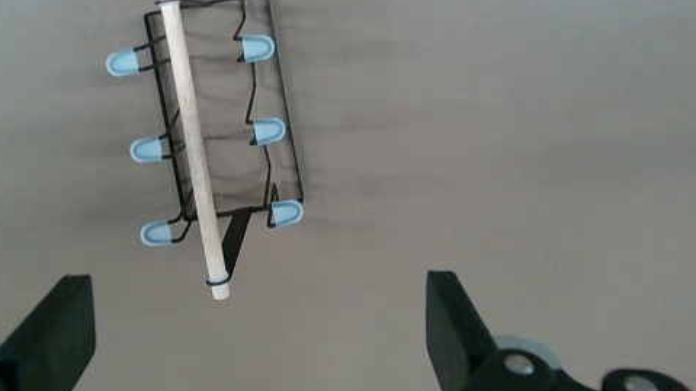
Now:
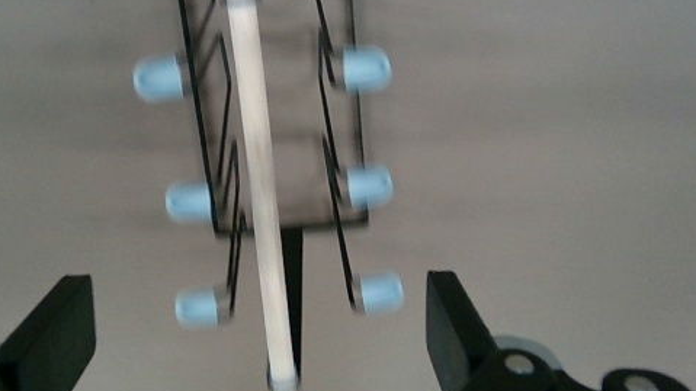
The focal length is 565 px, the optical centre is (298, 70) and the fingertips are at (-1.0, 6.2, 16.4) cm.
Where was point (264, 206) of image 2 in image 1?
[193, 143]
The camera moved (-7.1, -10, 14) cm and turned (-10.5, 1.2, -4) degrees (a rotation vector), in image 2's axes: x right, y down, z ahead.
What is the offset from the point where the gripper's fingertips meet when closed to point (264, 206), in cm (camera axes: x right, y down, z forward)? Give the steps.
In image 1: (193, 143)
Lens distortion: small
Without the rotation = (193, 143) rotated by (10.5, -1.2, 4) degrees = (180, 31)
Parallax in y = 31 - 206 = -175 px
Pixels from centre = 31 - 70 = -39 px
Depth = (focal length × move down - pixels from centre × move ahead) / parallax = (565 × (-10) - (-39) × 14) / (-175) = (-5650 - (-546)) / (-175) = -5104 / (-175) = 29.2 cm
Right of the camera = (x - centre x) × depth / focal length = (264 - 298) × 29.2 / 565 = -1.8 cm
Down from the camera = (y - centre y) × depth / focal length = (206 - 70) × 29.2 / 565 = 7.0 cm
Offset = (right, down, depth) - fingertips = (-1.8, 7.0, 29.2) - (-1.0, 6.2, 16.4) = (-0.8, 0.8, 12.8) cm
If I closed now, would that point be between the fingertips? no
